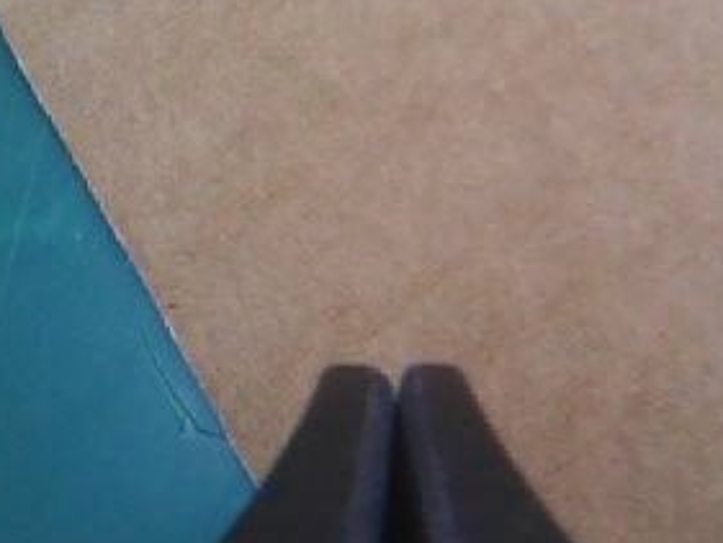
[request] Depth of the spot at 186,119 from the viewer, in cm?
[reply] 19.4 cm
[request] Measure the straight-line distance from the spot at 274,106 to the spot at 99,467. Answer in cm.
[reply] 6.0 cm
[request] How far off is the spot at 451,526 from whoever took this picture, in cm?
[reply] 9.2 cm
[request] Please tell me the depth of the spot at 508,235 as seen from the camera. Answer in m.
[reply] 0.185 m
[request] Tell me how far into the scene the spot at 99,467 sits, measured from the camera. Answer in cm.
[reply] 19.6 cm
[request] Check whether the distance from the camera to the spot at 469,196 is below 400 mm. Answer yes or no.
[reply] yes
